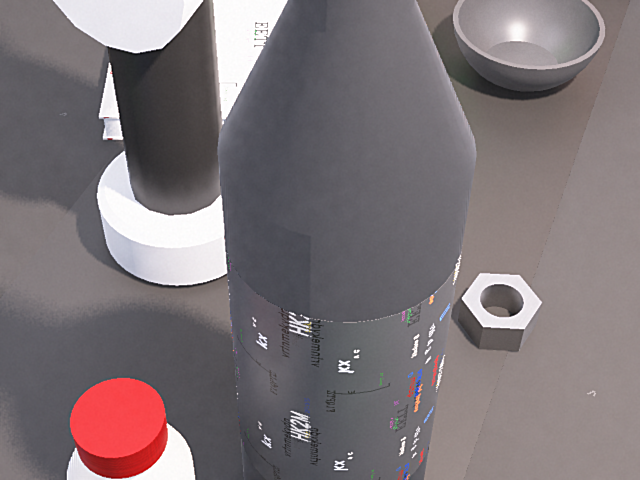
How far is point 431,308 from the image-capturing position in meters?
0.326

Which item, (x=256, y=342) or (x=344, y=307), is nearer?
(x=344, y=307)

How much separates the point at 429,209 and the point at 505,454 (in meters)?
0.201

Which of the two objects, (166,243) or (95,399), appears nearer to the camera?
(95,399)

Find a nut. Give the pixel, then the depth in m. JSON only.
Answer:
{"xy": [503, 297], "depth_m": 0.506}

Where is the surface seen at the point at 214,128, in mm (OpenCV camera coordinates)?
(-47, -50, 479)

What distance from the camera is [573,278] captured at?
52.5cm

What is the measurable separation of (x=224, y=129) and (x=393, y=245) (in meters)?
0.061

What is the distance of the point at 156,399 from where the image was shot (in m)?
0.346

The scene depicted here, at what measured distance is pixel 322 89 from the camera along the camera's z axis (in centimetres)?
27.2

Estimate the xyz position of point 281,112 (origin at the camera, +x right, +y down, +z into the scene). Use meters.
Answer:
(-0.010, -0.034, 0.280)

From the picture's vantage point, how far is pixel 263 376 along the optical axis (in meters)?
0.351

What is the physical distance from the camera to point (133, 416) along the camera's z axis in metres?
0.341

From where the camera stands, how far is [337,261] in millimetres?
294

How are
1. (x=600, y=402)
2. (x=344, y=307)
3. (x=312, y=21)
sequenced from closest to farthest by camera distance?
(x=312, y=21)
(x=344, y=307)
(x=600, y=402)

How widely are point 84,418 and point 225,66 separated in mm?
309

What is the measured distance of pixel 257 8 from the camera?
25.40 inches

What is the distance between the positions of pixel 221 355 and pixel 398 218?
0.726 ft
